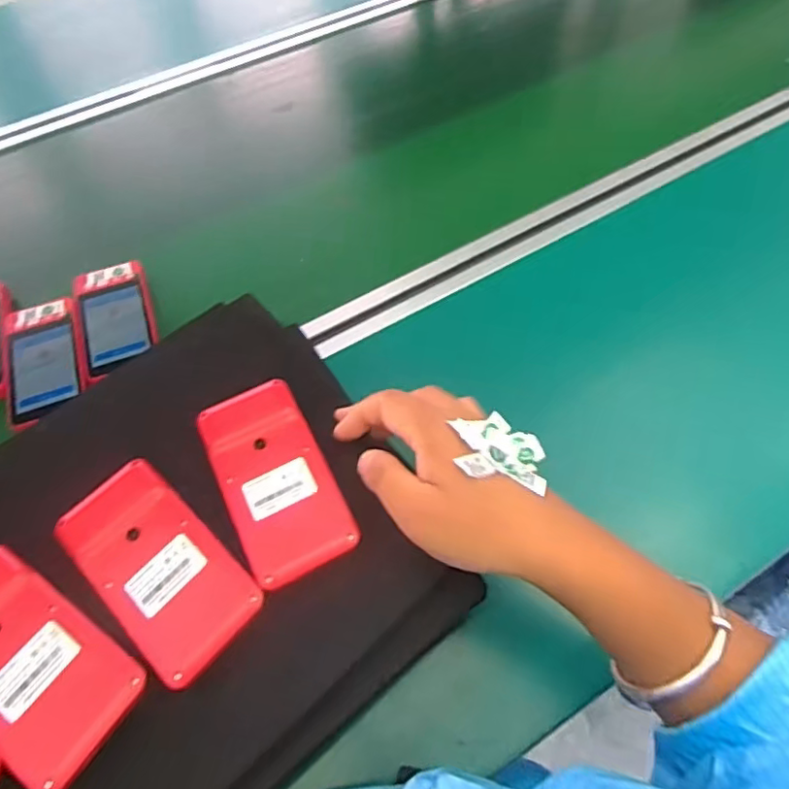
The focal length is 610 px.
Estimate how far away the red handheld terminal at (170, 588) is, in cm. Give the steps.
Opposite edges: (91, 492), (223, 650)
True size ≈ 11.5 cm
Apparent size = √((223 − 91)² + (650 − 492)²) = 206 px
Depth = focal length × true size ÷ apparent size = 610 × 11.5 ÷ 206 = 34.1 cm
